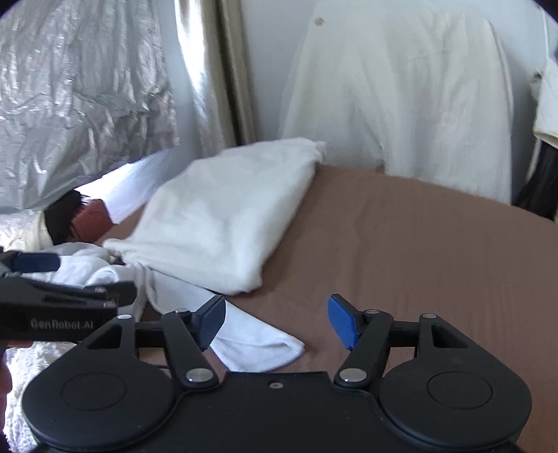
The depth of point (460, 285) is 341 millimeters.
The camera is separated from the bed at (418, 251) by 411 millimeters.
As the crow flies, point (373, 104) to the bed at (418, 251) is 524 millimeters.
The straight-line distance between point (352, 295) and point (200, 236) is 280 millimeters.
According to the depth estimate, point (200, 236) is 459 millimeters from the camera.
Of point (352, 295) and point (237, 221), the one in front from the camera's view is point (352, 295).
